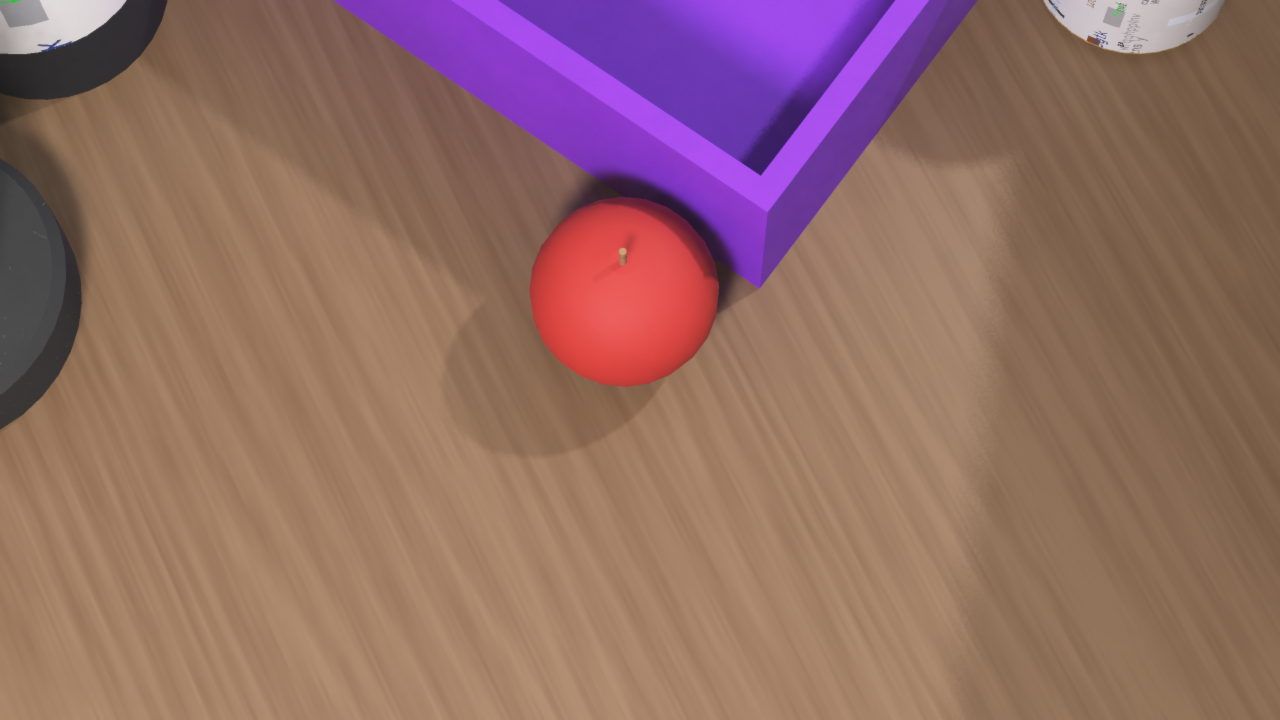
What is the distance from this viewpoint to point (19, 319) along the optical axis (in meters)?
0.94

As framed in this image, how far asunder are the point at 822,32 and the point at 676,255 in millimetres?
129

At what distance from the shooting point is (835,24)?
1008 millimetres

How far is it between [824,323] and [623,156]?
93 millimetres

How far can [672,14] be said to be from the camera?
101.0 centimetres

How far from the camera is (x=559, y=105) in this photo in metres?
0.95

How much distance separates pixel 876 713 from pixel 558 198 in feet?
0.71

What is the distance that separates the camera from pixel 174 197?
992mm

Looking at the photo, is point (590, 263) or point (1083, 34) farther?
point (1083, 34)

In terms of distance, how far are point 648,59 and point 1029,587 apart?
0.23 m

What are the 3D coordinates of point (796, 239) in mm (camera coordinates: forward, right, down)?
(985, 56, -43)

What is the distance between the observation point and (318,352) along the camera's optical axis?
97.4 cm

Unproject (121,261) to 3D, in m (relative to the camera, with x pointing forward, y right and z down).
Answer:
(0.985, -0.184, -0.035)

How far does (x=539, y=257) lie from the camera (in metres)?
0.94

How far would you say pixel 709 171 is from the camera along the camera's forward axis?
913 mm

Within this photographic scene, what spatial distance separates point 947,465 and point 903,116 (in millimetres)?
131

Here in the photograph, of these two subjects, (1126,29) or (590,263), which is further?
(1126,29)

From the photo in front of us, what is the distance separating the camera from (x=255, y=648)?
37.04 inches

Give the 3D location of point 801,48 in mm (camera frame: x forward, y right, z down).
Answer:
(1005, 58, -113)

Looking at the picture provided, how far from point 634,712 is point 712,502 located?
78 millimetres
